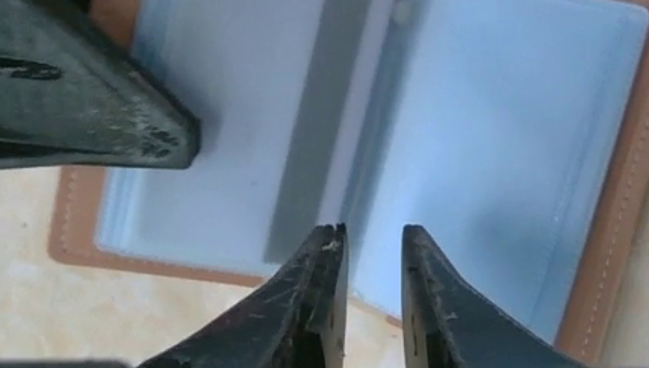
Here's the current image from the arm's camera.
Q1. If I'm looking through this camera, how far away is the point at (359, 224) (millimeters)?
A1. 189 mm

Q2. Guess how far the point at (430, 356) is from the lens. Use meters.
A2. 0.084 m

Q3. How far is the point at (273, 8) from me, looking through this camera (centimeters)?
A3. 17.0 cm

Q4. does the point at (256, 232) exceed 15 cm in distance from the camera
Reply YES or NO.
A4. YES

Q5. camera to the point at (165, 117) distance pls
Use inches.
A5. 6.3 in

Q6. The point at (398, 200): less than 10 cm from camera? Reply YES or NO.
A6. NO

